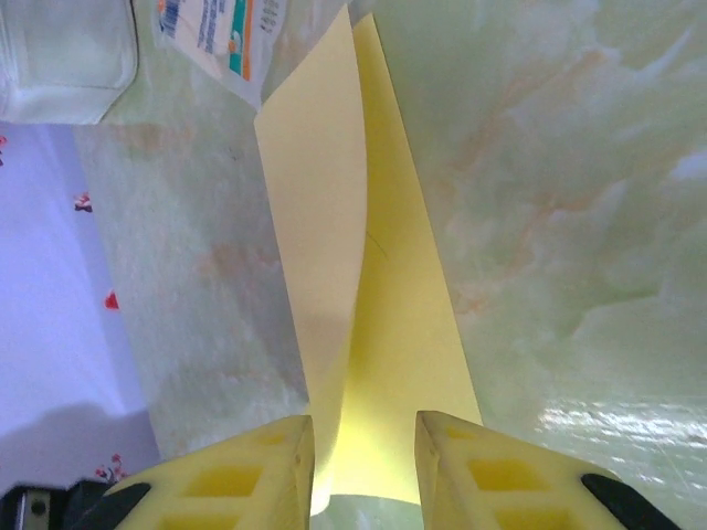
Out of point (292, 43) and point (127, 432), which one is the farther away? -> point (127, 432)
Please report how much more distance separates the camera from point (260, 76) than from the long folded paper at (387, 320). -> 3.1 centimeters
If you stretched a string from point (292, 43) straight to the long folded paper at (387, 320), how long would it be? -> 13.1 centimeters
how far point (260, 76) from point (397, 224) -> 11.1 centimeters
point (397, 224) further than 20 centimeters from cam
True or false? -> false
